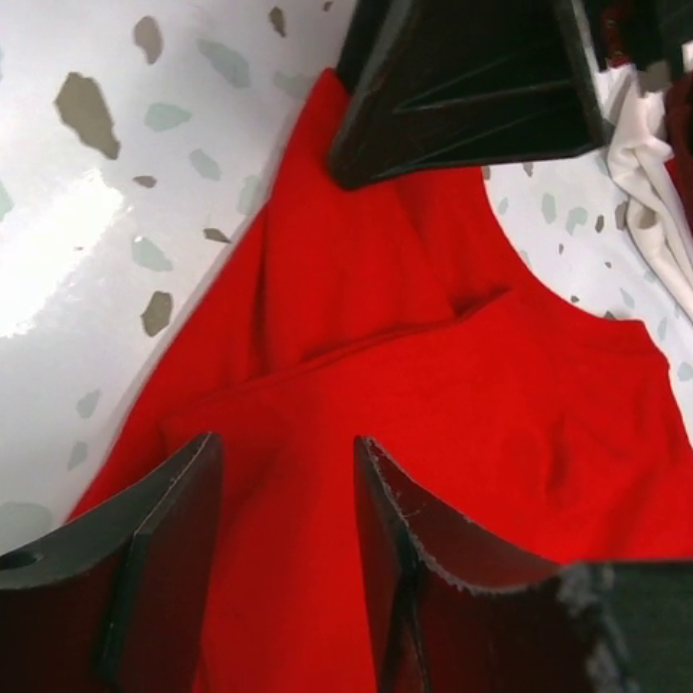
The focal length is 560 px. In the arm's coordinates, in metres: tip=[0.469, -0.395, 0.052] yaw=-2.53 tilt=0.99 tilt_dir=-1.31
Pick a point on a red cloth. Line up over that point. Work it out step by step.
Red cloth: at (380, 311)
Going straight down, the gripper lands at: (246, 435)
Offset right in the picture ≈ 0.047 m
Offset up in the picture ≈ 0.041 m
Picture right, in the arm's axes = (cos(yaw), sin(yaw)) = (cos(-2.53), sin(-2.53)) = (-0.819, -0.574)
Picture up, in the arm's axes = (-sin(yaw), cos(yaw)) = (0.574, -0.819)
Move = offset right × picture right + offset up × picture up = 0.047 × (-0.819, -0.574) + 0.041 × (0.574, -0.819) = (-0.015, -0.061) m
Target = tip + move = (0.469, -0.395) + (-0.015, -0.061) = (0.454, -0.456) m
Length of the move = √((-0.015)² + (-0.061)²) = 0.063 m
Lined up to begin with (within 0.02 m)? 0.063 ≥ 0.02, so no
